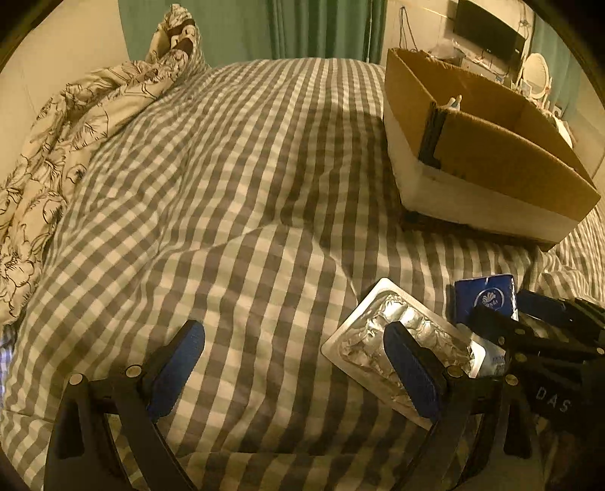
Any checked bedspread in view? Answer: Yes.
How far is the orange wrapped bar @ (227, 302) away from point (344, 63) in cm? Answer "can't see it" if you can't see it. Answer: can't see it
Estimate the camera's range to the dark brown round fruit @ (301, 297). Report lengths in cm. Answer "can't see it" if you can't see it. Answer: can't see it
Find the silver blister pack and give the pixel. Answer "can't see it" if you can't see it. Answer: (365, 343)
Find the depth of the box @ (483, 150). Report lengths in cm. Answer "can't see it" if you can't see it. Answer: About 8.9 centimeters.
